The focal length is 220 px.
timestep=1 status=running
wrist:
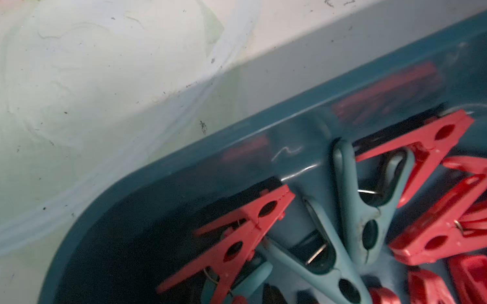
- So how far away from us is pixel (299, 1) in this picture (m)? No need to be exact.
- Roughly 0.14 m.
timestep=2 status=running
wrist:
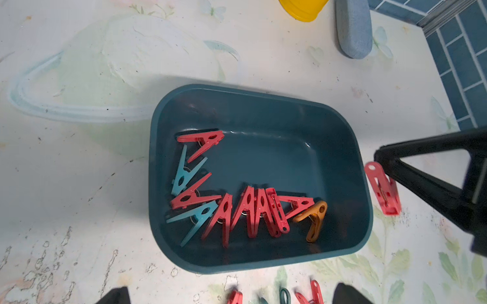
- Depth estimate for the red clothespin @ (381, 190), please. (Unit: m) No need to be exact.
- Depth: 0.18 m.
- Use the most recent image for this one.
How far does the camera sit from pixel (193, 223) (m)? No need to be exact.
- About 0.23 m from the camera.
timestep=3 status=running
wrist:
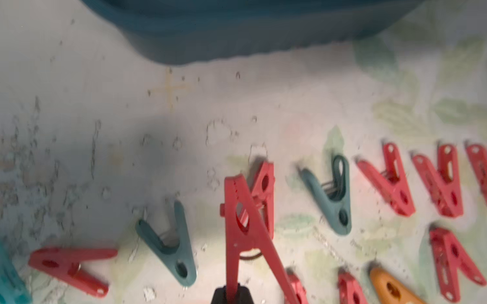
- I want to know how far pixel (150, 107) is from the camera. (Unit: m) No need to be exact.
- Somewhere near 0.16 m.
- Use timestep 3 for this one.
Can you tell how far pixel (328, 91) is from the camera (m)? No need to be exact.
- 0.18 m.
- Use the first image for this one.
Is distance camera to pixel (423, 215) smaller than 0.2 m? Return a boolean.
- true
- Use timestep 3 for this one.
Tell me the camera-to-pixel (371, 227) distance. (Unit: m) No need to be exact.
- Looks like 0.18 m.
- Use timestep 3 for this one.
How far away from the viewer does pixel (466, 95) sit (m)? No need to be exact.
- Approximately 0.20 m.
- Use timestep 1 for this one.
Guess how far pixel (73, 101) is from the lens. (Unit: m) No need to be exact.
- It's roughly 0.14 m from the lens.
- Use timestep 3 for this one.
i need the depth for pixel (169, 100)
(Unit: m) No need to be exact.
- Depth: 0.17 m.
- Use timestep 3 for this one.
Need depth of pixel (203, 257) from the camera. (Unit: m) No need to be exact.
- Around 0.16 m.
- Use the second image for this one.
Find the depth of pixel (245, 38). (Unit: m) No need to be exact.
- Pixel (245, 38) sits about 0.35 m away.
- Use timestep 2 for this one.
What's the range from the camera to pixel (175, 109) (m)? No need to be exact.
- I'd estimate 0.22 m.
